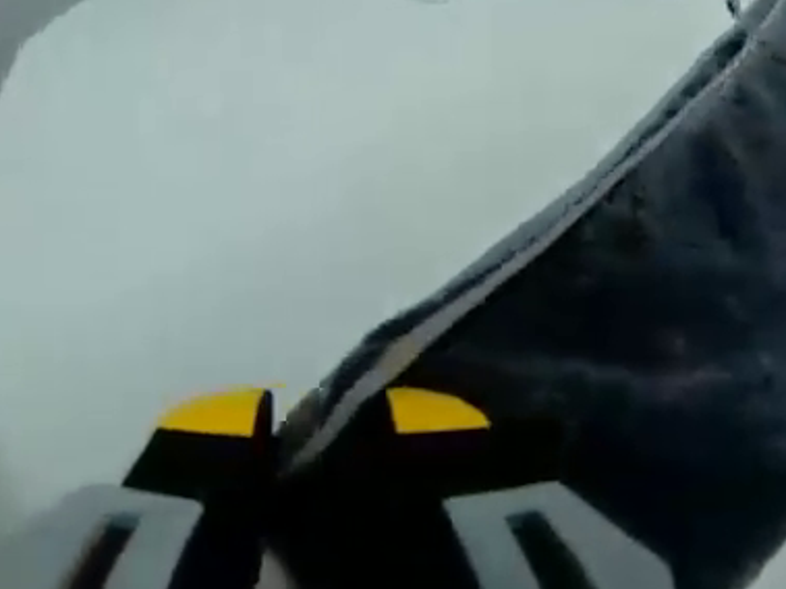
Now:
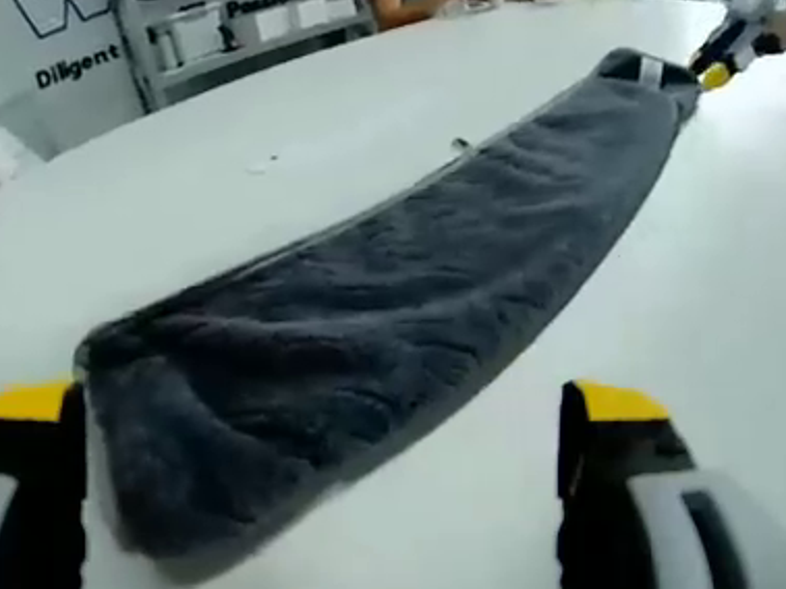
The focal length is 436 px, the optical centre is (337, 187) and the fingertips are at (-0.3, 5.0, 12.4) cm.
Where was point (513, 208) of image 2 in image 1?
out of view
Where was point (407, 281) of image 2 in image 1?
[783, 271]
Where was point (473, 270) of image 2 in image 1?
out of view
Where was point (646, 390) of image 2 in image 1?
out of view
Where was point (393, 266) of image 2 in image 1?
[759, 241]
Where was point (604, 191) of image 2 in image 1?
out of view
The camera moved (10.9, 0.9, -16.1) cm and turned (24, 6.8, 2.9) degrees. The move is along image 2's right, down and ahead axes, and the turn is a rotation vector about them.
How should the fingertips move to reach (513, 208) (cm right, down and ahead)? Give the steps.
Match in image 1: out of view, so can't triangulate
Depth by eye ≈ 29.3 cm
Right of the camera ≈ 12.5 cm
Down from the camera ≈ 1.5 cm
From the fingertips = (right, down, depth) - fingertips = (12.5, 1.5, 29.3) - (-0.3, 5.0, 12.4) = (12.8, -3.5, 16.9) cm
If I closed now, would that point be between the fingertips? no
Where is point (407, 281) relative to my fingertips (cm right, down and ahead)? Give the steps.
Match in image 1: (783, 271)
Lens distortion: too large to triangulate
Depth by eye ≈ 24.9 cm
Right of the camera ≈ 4.1 cm
Down from the camera ≈ 5.5 cm
From the fingertips = (right, down, depth) - fingertips = (4.1, 5.5, 24.9) - (-0.3, 5.0, 12.4) = (4.4, 0.5, 12.5) cm
If I closed now, would that point be between the fingertips? no
